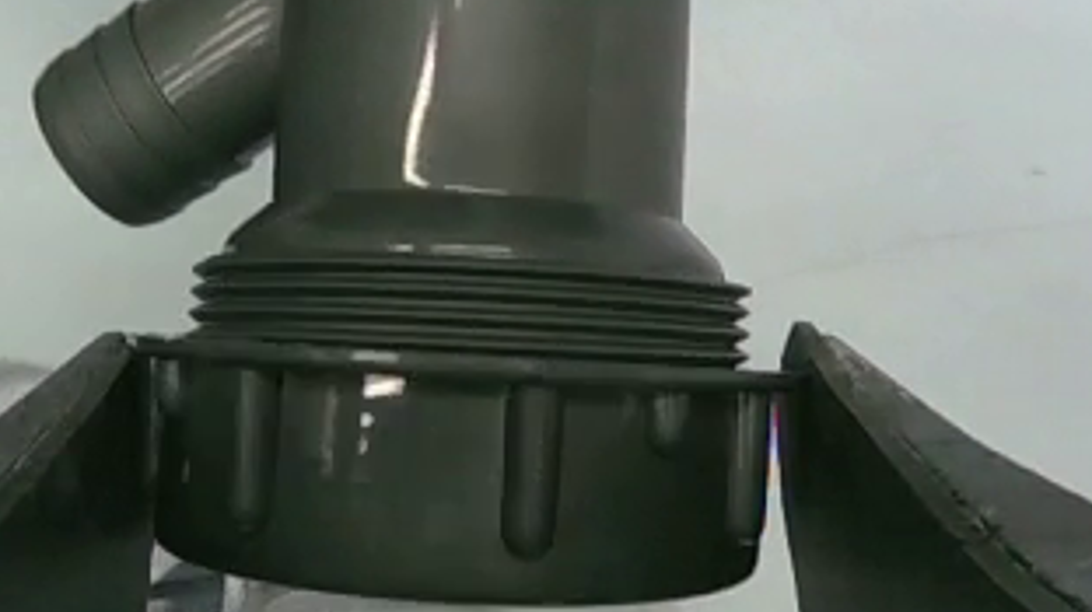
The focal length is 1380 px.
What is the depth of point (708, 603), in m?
0.408
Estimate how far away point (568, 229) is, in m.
0.134
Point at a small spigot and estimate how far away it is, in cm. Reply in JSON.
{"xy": [141, 103], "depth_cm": 16.2}
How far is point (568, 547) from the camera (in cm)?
12.4
